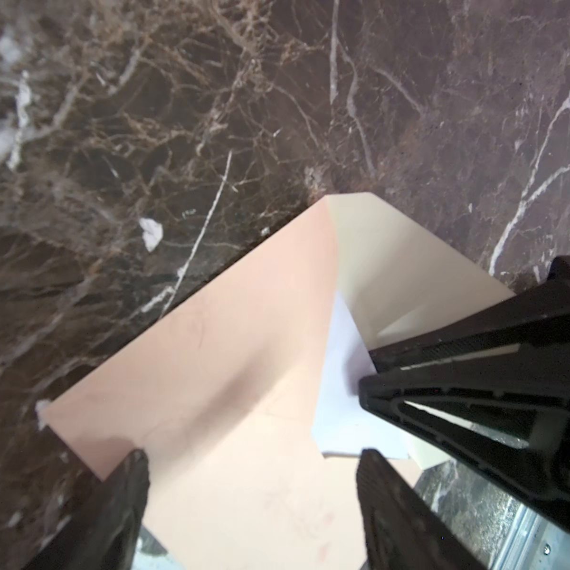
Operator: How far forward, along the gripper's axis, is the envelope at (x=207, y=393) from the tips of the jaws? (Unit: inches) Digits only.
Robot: 0.7
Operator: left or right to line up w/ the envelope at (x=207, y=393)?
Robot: left
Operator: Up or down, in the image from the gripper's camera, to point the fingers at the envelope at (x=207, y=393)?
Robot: up
